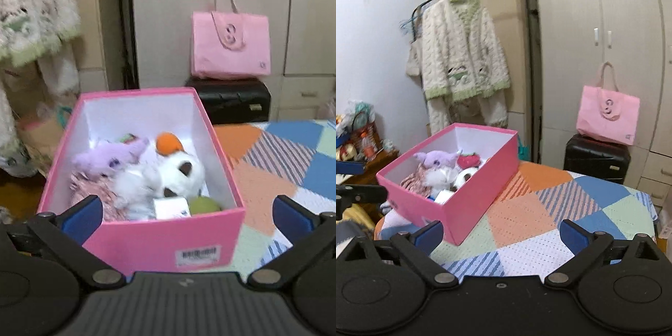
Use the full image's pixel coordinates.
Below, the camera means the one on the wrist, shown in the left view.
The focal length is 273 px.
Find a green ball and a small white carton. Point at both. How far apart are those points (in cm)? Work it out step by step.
Green ball: at (205, 204), depth ~ 32.3 cm
Small white carton: at (171, 207), depth ~ 32.2 cm
Offset in the image plane ~ 4.1 cm
Depth offset = 32.3 - 32.2 = 0.1 cm
Total distance = sqrt(offset in the image plane**2 + depth offset**2) = sqrt(4.1**2 + 0.1**2) = 4.1 cm
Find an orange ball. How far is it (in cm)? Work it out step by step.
Position in the image: (168, 142)
Edges: (155, 147), (179, 139)
Size in pixels = sqrt((179 - 155)**2 + (147 - 139)**2) = 25 px
Actual size ~ 4.3 cm
Depth = focal length * actual size / size in pixels = 273 * 4.3 / 25 = 47.0 cm
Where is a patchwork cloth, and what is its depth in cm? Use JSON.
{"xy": [309, 164], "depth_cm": 46.0}
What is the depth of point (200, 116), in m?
0.428
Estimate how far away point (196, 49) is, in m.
1.019
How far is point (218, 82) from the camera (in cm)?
107.7
